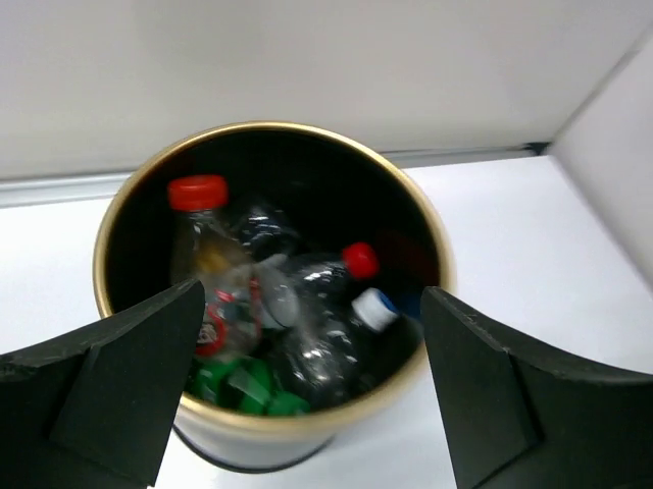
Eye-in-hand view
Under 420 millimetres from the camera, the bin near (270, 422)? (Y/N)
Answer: Y
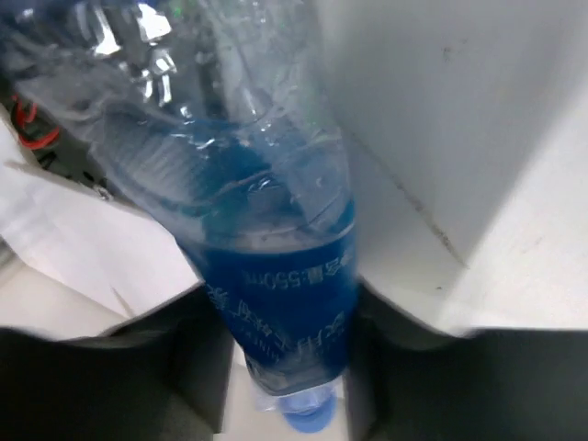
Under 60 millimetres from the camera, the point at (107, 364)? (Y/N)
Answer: Y
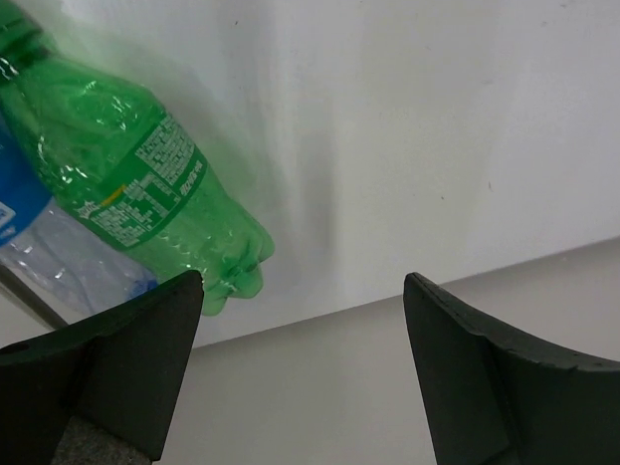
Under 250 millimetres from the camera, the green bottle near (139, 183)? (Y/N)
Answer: Y
